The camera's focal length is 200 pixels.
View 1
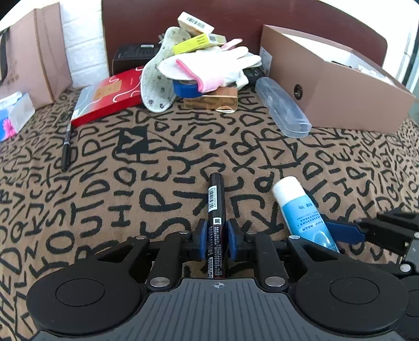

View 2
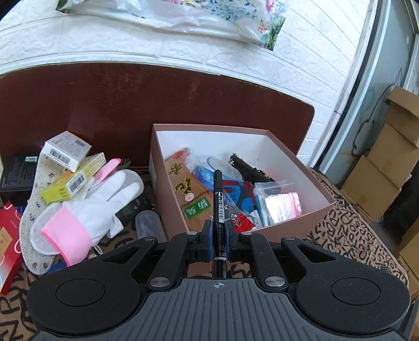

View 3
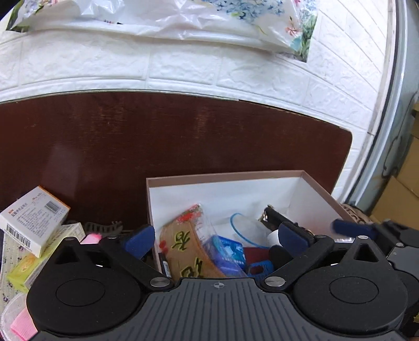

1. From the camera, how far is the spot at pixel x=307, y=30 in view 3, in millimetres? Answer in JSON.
{"answer_mm": 223}
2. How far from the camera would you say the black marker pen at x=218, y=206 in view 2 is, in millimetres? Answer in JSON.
{"answer_mm": 151}
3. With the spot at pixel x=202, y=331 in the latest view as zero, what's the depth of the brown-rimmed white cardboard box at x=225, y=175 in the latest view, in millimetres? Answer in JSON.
{"answer_mm": 266}
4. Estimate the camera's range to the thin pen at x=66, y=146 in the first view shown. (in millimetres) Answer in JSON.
{"answer_mm": 213}
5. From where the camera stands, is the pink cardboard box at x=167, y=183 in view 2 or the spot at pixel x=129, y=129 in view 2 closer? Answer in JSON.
{"answer": "pink cardboard box at x=167, y=183 in view 2"}
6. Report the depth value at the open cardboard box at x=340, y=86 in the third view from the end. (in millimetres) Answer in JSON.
{"answer_mm": 221}
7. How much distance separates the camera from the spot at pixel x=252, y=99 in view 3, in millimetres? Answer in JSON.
{"answer_mm": 304}
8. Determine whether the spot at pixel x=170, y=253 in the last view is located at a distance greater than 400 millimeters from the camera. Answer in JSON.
{"answer": false}
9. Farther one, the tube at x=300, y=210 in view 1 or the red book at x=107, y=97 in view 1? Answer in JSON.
{"answer": "red book"}
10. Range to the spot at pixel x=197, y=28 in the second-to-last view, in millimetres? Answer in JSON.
{"answer_mm": 289}
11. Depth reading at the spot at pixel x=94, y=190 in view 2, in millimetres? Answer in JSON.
{"answer_mm": 260}
